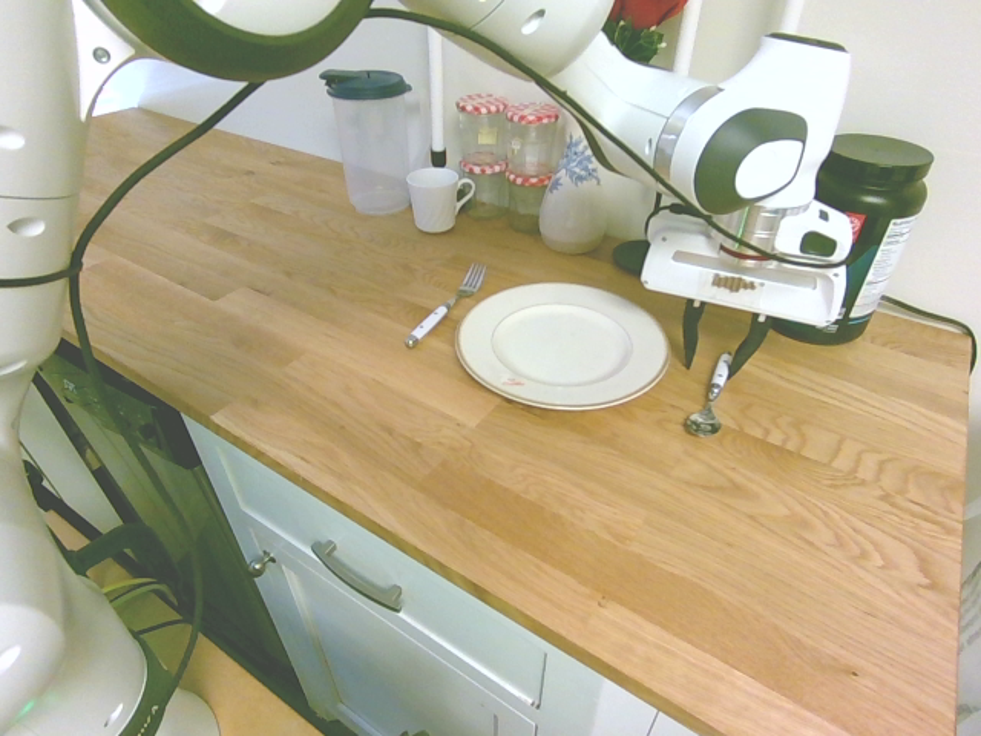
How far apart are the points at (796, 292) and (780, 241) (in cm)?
6.8
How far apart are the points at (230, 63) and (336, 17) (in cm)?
4.0
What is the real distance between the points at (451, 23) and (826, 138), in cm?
34.9
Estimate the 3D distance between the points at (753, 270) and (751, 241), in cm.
5.2
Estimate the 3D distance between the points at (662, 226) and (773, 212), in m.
0.112
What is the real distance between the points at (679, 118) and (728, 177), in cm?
6.1
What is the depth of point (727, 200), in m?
0.469
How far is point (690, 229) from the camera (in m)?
0.604
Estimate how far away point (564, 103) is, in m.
0.496
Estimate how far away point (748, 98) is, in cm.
44.9
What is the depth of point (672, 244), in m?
0.616
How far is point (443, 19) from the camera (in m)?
0.317
